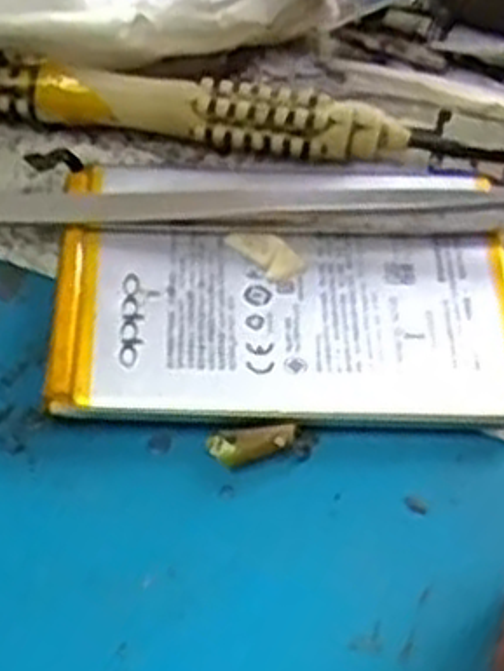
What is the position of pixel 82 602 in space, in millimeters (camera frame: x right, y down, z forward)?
(-27, 43, 184)

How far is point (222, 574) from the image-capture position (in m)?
0.189

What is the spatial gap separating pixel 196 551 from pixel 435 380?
2.15 inches

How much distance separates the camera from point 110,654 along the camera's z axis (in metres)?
0.179

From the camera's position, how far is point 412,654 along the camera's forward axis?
183 millimetres

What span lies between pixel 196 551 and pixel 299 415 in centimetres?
3.1

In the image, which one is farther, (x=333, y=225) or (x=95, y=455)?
(x=333, y=225)

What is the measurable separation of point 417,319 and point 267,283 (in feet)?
0.095

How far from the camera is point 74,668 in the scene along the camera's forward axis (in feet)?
0.583

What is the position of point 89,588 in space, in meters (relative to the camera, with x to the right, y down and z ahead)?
(-0.026, 0.041, 0.186)

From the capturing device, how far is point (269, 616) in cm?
18.5

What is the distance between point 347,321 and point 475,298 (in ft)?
0.084

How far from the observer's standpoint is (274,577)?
0.190 m

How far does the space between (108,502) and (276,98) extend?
0.096 meters

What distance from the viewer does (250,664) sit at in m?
0.180

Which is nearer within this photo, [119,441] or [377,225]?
[119,441]

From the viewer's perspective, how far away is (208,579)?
0.189 metres

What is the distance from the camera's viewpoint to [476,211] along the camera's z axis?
0.771 feet

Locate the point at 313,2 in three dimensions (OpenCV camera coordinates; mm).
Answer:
(13, -70, 259)

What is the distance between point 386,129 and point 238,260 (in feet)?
0.149
